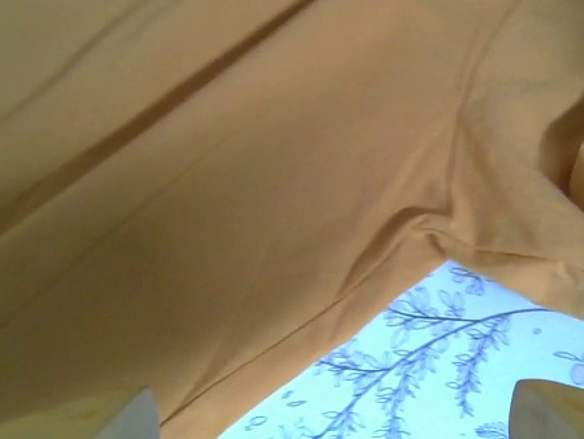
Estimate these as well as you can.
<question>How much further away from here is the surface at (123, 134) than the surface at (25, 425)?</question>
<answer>approximately 10.5 centimetres</answer>
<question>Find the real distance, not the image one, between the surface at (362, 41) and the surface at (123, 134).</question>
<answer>approximately 10.1 centimetres</answer>
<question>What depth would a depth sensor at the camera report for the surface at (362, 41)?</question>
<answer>approximately 21.0 centimetres</answer>
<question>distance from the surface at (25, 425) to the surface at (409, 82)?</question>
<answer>approximately 18.1 centimetres</answer>
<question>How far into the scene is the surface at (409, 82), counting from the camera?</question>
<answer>approximately 21.1 centimetres</answer>
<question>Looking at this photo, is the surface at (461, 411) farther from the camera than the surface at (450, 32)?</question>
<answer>no</answer>
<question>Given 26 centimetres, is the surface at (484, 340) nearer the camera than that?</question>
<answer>yes</answer>
